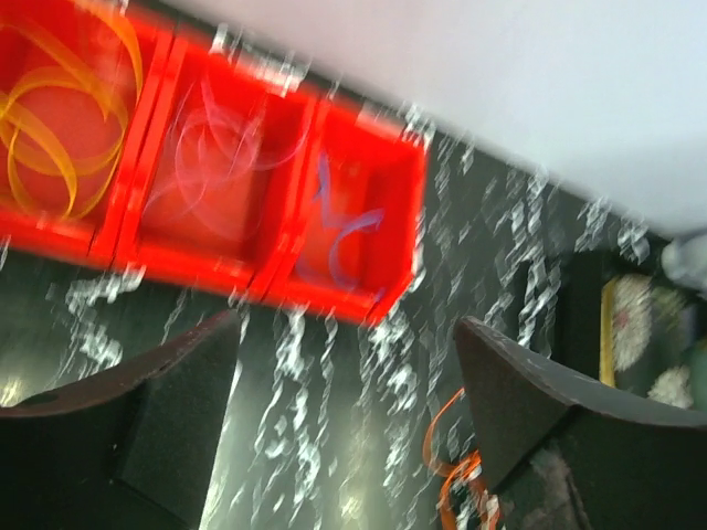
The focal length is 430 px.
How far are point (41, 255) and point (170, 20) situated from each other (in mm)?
248

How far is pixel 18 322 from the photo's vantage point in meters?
0.32

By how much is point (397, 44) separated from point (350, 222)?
0.18 meters

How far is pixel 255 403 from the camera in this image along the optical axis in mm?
395

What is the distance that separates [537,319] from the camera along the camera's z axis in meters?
0.59

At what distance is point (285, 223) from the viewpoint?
0.35 m

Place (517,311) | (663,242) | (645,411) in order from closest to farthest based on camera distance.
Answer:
(645,411)
(517,311)
(663,242)

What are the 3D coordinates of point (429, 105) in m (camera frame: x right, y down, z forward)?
(0.088, -0.194, 0.508)

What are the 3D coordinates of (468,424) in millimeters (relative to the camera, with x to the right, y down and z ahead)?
(135, 184, 508)

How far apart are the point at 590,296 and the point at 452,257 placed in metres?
0.20

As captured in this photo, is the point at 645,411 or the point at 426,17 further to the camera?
the point at 426,17

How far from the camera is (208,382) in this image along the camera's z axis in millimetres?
115

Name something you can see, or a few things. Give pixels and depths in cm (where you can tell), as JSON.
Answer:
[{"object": "pale cable", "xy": [212, 141]}, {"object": "red bin", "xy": [188, 265], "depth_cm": 34.2}]

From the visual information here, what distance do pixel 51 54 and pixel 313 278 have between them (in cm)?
29.0

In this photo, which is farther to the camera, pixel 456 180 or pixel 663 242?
pixel 663 242

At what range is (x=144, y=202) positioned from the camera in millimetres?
307

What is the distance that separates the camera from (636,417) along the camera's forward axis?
63 mm

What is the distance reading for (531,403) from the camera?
0.281 feet
